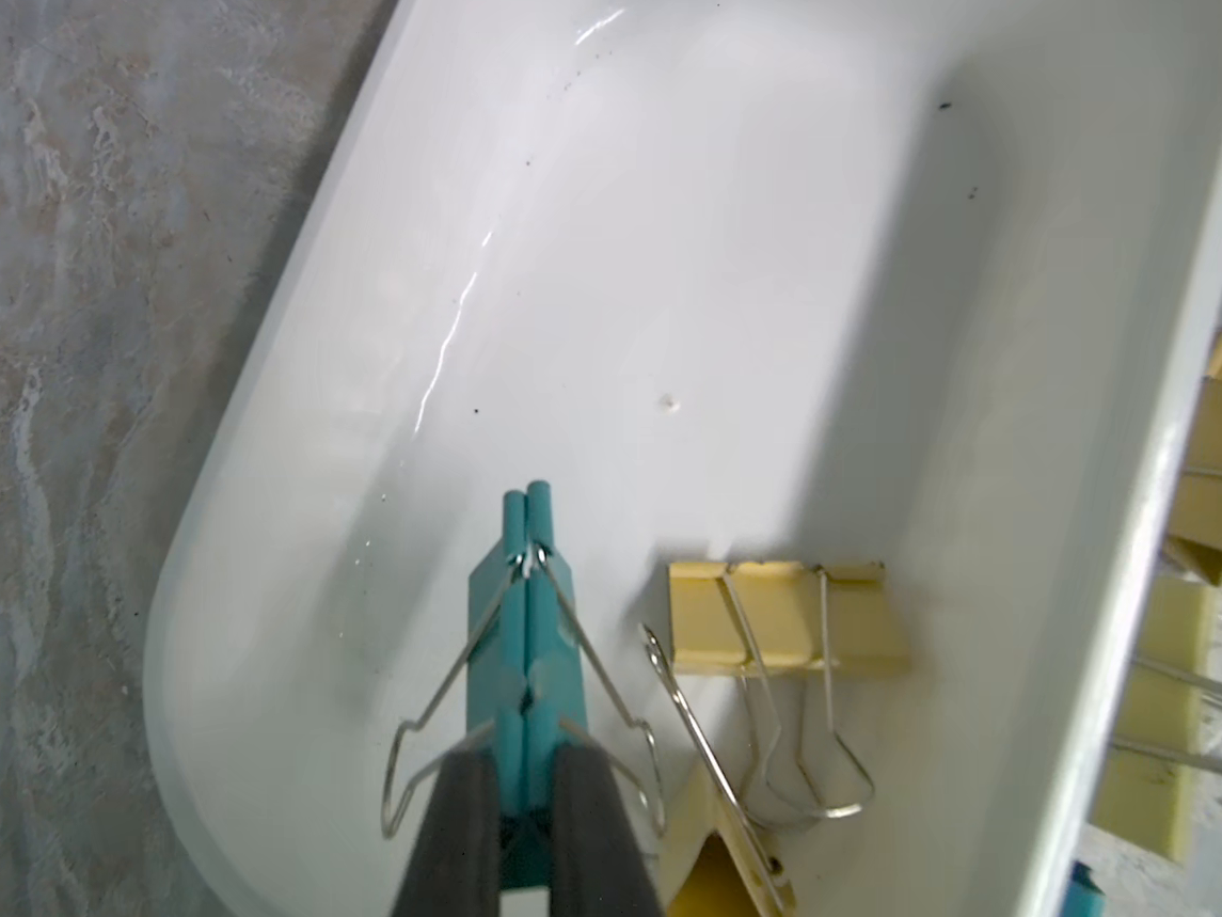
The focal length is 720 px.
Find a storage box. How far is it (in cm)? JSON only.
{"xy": [618, 170], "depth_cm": 21.2}
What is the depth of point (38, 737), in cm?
21.8
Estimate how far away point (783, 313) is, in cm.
19.6
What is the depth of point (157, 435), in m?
0.231
